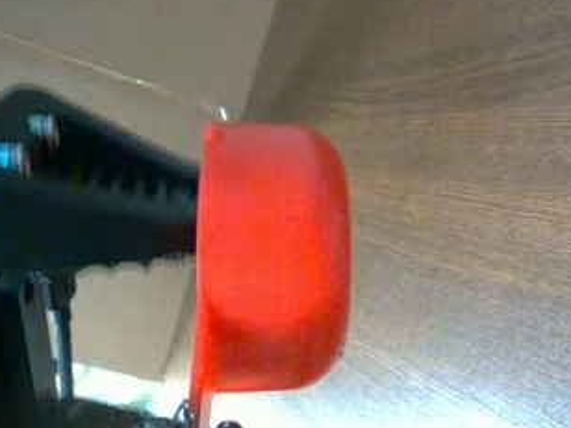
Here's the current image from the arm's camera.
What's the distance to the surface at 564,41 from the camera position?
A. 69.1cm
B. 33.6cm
B
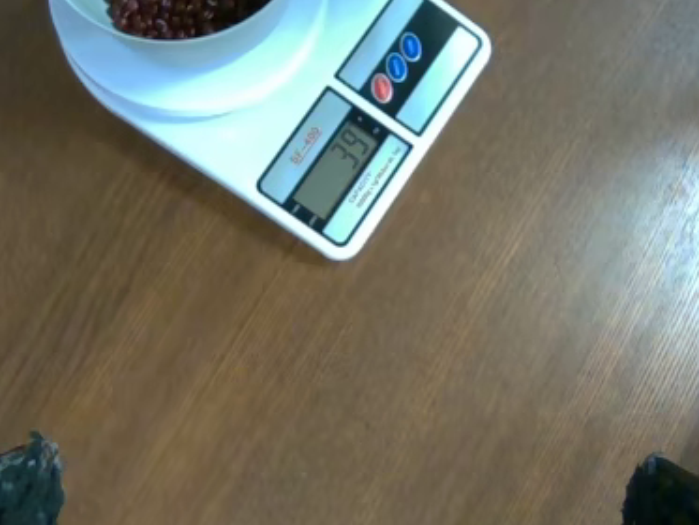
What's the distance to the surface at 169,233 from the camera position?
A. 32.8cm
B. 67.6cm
A
